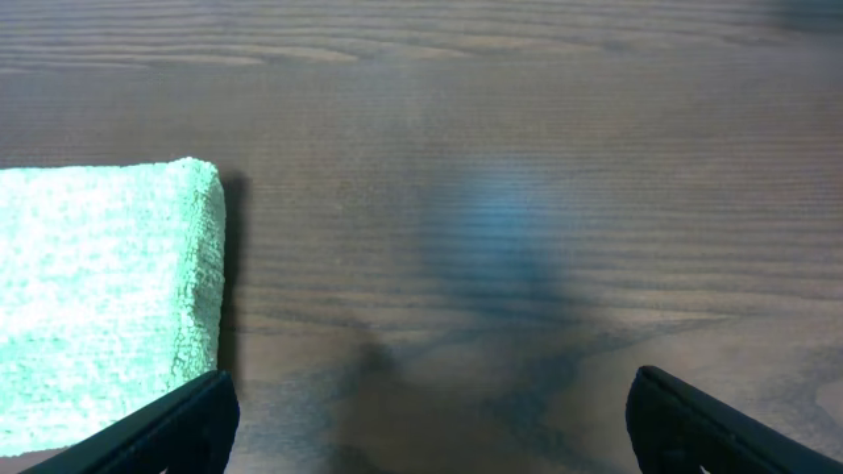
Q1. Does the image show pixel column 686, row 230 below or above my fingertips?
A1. Above

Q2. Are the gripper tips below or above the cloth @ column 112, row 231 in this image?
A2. Below

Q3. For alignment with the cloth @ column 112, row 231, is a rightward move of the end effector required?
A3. No

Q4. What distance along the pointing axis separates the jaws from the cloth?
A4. 0.08 meters

